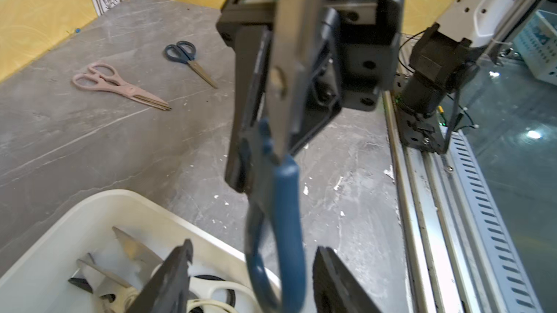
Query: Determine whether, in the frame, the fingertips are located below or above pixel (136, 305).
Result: Above.
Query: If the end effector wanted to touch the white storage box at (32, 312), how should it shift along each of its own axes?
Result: 203 mm to the left / 166 mm down / 68 mm forward.
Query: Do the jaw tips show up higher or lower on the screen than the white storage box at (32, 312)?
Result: Higher.
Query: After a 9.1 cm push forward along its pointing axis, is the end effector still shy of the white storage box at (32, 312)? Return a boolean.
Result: False
